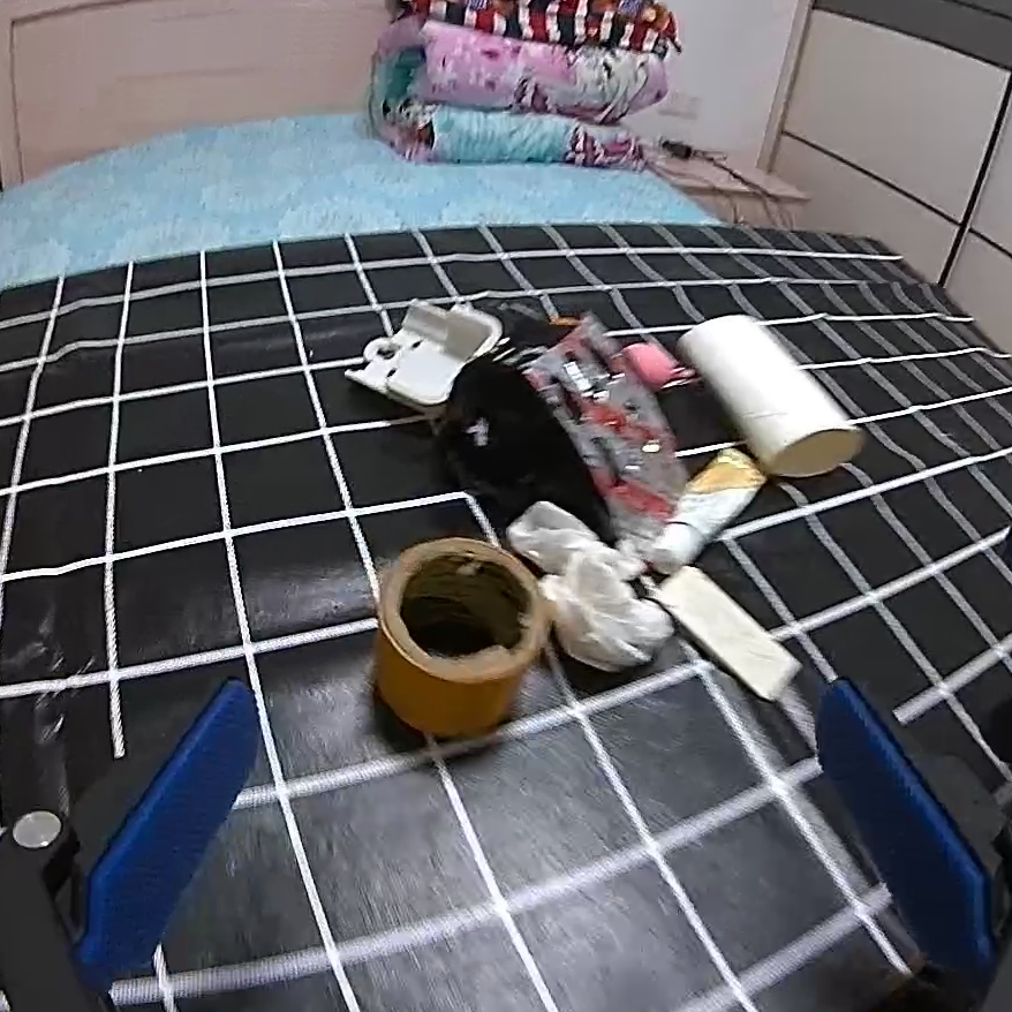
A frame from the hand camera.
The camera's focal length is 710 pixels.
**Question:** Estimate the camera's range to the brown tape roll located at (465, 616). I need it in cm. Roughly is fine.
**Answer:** 22 cm

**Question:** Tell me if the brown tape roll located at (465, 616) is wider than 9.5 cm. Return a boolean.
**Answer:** false

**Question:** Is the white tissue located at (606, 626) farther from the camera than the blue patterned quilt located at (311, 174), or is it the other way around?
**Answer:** the blue patterned quilt

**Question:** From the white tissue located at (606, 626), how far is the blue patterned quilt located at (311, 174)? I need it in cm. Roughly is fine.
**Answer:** 138 cm

